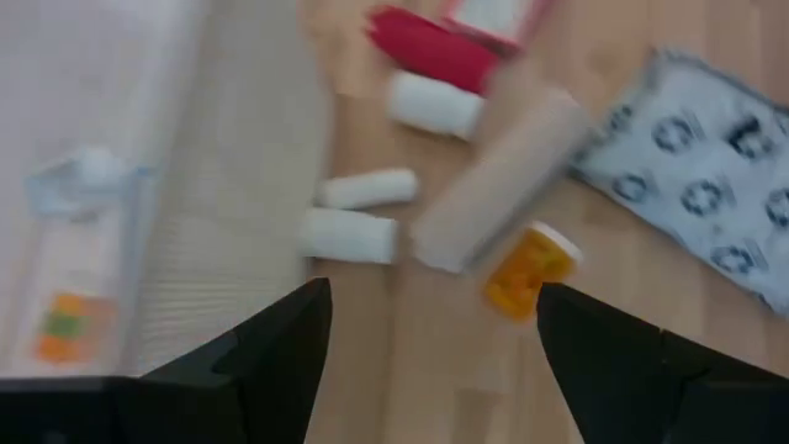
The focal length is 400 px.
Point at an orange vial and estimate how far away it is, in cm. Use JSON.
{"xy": [530, 267], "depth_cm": 30.0}
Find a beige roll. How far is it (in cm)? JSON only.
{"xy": [501, 185], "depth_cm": 29.2}
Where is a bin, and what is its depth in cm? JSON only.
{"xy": [100, 185], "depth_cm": 33.2}
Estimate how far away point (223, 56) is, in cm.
18.1
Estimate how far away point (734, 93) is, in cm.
27.6
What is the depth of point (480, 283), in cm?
32.5
